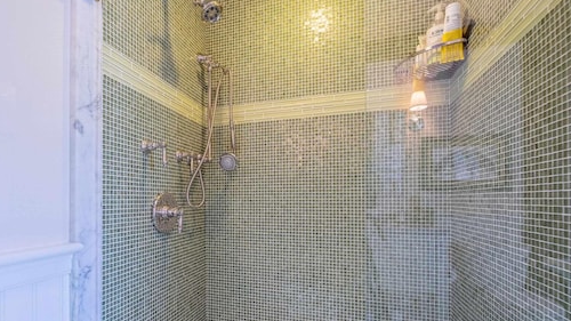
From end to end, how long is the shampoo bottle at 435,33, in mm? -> 210 millimeters
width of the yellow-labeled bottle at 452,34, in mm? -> 65 millimeters
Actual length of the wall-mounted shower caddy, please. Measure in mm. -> 342 millimeters
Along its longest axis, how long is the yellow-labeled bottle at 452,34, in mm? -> 203 millimeters
